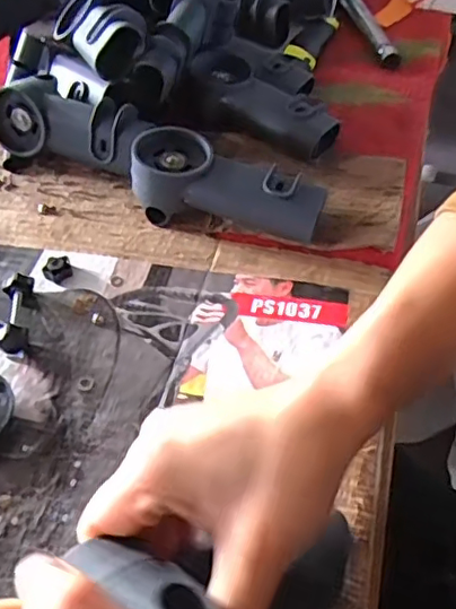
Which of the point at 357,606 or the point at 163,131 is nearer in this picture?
the point at 357,606

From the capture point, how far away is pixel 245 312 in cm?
47.8

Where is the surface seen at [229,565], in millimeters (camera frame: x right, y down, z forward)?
(1, 90, 230)

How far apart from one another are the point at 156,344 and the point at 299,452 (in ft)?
0.80

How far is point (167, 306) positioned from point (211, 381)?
0.08 metres

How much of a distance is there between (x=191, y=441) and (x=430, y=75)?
0.61 meters

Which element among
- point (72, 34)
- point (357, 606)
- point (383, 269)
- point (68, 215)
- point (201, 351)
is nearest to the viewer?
point (357, 606)

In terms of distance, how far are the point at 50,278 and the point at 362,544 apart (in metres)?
0.29

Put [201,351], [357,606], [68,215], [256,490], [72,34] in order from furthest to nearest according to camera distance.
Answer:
[72,34] > [68,215] > [201,351] > [357,606] > [256,490]

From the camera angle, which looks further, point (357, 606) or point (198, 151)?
point (198, 151)

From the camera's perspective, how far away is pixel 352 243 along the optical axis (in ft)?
1.69

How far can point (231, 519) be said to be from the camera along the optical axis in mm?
233

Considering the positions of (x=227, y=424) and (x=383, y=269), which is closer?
(x=227, y=424)

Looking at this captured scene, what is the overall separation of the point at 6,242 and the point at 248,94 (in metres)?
0.26

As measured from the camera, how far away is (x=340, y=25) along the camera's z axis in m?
0.78

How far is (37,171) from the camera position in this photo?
1.973 ft

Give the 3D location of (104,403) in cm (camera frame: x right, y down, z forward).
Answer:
(-8.3, 6.6, 43.4)

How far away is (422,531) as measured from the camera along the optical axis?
499mm

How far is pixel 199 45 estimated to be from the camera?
2.088 ft

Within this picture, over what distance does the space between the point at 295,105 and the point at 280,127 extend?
24 mm

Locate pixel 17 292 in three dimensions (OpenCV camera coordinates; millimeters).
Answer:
(-158, -10, 480)

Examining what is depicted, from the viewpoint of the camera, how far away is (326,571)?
324mm

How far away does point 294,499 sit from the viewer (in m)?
0.23
